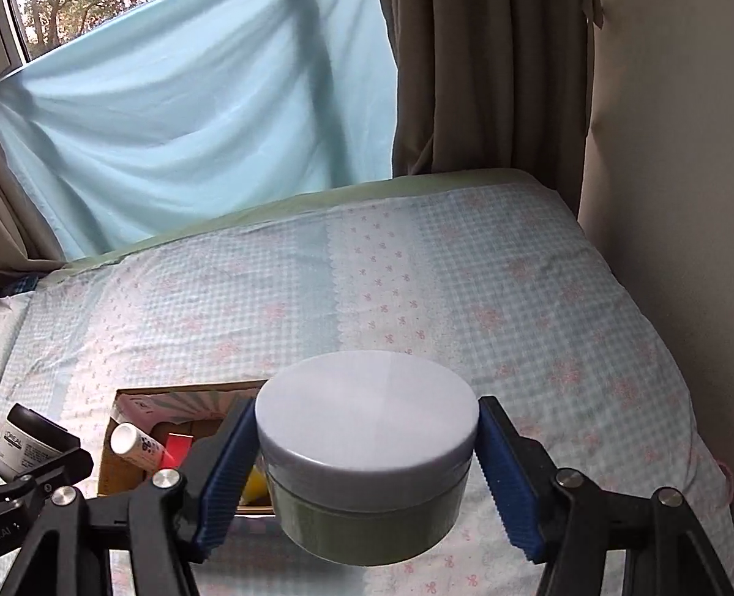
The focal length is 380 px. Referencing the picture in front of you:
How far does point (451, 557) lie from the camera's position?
35.8 cm

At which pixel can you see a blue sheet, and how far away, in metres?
(193, 91), 0.829 metres

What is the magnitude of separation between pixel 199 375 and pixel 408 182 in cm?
61.5

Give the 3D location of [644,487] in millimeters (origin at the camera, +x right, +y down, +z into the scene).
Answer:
(367, 246, 344)

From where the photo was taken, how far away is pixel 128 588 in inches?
13.24

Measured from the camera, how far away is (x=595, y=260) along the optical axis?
63.0 cm

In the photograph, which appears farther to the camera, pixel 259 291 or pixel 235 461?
pixel 259 291

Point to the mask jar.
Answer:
(24,440)

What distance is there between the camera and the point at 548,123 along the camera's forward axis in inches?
31.23

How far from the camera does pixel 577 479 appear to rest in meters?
0.07

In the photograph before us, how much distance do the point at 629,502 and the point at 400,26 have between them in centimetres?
80.5

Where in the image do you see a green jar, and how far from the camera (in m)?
[367,464], 0.084 m

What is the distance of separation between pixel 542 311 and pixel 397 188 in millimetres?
439

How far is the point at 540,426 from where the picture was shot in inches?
17.58

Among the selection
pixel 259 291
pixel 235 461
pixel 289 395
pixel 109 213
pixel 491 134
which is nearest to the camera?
pixel 235 461

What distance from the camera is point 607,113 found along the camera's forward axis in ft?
2.16

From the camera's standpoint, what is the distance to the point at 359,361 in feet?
0.42

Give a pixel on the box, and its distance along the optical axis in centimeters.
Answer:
[180, 400], 47.7 centimeters

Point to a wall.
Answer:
[731, 195]

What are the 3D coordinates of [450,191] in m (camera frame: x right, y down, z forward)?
(0.184, -0.235, 0.794)

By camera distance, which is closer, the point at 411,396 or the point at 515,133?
the point at 411,396

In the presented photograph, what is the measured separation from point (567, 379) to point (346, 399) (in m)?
0.48
